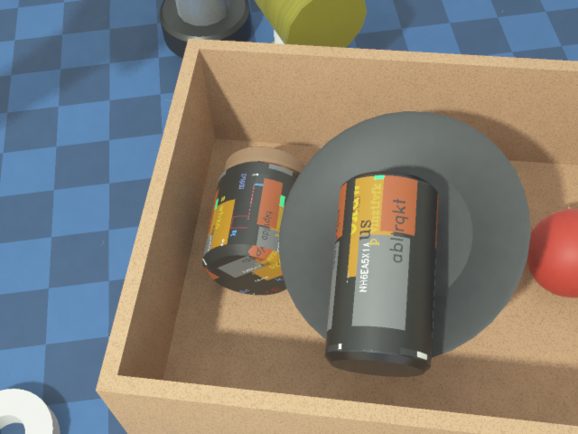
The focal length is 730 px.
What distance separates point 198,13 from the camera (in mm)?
715

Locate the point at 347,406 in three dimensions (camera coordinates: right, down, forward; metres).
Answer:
(0.034, 0.112, 0.432)

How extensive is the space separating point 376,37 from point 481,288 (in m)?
0.366

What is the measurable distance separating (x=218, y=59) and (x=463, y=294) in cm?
27.6

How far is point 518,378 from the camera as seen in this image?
0.559 metres

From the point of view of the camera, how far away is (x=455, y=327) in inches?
18.90

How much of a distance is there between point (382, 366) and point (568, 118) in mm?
297

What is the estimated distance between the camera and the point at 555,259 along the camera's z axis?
54.9 centimetres

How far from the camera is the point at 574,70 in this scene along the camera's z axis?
56.9 cm

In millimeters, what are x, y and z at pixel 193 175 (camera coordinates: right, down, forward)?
(-80, -35, 613)

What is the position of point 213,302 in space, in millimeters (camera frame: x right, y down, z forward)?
(-62, 70, 600)

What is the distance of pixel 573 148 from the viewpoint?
645 mm

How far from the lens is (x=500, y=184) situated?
1.611 feet

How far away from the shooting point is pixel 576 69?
569 millimetres

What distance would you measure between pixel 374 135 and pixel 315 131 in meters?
0.134

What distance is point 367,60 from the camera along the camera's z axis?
583 millimetres
